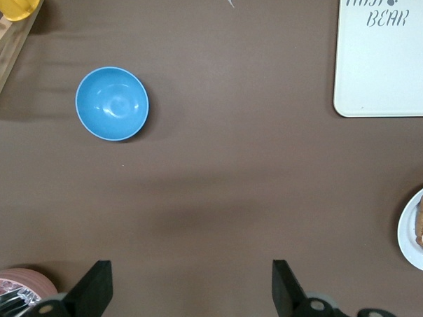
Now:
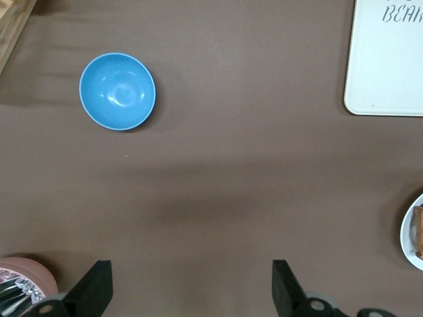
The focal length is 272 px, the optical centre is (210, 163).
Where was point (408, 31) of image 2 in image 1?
[393, 34]
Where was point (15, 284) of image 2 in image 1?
[18, 295]
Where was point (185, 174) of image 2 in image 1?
[181, 181]
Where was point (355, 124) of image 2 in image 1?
[346, 127]
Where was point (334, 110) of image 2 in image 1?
[324, 113]
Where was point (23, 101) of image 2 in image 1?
[23, 116]
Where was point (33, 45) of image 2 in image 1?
[32, 63]
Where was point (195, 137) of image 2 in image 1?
[189, 145]
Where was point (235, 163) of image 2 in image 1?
[230, 169]
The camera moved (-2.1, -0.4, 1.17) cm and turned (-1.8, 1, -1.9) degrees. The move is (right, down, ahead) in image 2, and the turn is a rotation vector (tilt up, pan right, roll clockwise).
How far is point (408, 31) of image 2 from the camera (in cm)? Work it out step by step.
Match in image 1: (393, 34)
Lens distortion: small
Without the rotation = (393, 34) rotated by (1.8, -1, 1.9) degrees = (393, 31)
Disparity in x = 393 - 408 = -15 px
Pixels from centre = 393 - 210 = 183 px
Depth = (focal length * move right - pixels from centre * move ahead) / disparity = (272 * (-2.1) - 183 * 1.17) / (-15) = (-571.2 - 214.11) / (-15) = -785.31 / (-15) = 52.4 cm
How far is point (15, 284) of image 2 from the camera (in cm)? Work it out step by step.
Match in image 1: (18, 295)
Lens distortion: small
Without the rotation = (18, 295) rotated by (1.8, -1, 1.9) degrees = (9, 280)
Disparity in x = 9 - 15 = -6 px, too small to triangulate
Depth by eye: about 56.9 cm
